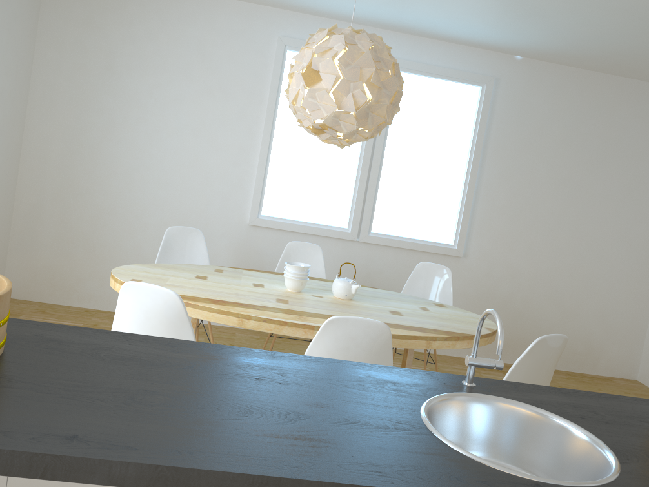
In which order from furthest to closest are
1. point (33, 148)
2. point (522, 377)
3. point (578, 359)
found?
point (578, 359) → point (33, 148) → point (522, 377)

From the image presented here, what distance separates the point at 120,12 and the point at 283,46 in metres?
1.32

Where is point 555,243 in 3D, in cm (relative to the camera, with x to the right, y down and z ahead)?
(208, 0, 514)

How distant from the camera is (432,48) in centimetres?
478

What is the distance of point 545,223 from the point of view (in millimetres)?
5107

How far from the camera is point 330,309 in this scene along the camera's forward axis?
3041 mm

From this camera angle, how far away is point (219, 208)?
15.7 feet

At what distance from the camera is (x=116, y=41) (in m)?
4.51

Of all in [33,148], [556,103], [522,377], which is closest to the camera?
[522,377]

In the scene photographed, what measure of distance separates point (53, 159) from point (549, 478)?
4397mm

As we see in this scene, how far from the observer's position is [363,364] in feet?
4.99

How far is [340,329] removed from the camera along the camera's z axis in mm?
2231

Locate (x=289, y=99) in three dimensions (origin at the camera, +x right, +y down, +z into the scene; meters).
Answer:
(-0.19, -0.75, 2.96)

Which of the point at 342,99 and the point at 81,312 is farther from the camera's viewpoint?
the point at 81,312

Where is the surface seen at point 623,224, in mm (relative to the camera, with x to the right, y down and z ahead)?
(2720, -174, 5187)

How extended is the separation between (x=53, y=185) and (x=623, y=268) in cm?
503

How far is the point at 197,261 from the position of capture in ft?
13.2

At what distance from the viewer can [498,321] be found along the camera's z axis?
1.37 m

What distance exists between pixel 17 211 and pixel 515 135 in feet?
13.9

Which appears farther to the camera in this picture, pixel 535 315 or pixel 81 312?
pixel 535 315

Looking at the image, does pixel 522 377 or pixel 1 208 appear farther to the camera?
pixel 1 208

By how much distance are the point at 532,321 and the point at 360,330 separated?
3480 mm

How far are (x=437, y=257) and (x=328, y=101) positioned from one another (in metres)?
2.58
